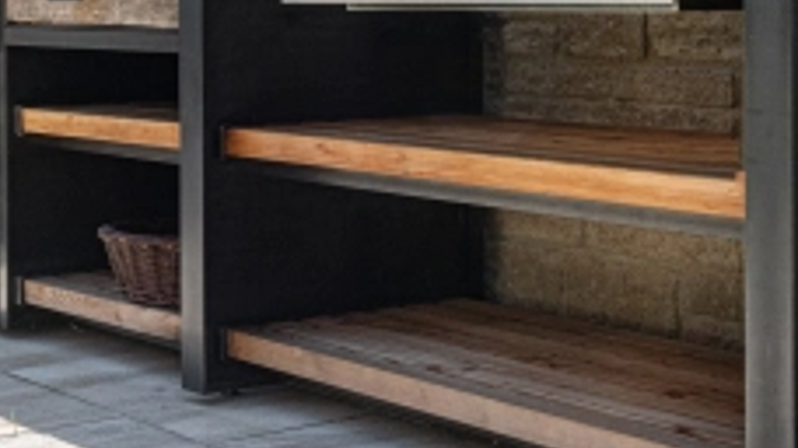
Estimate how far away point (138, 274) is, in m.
4.527
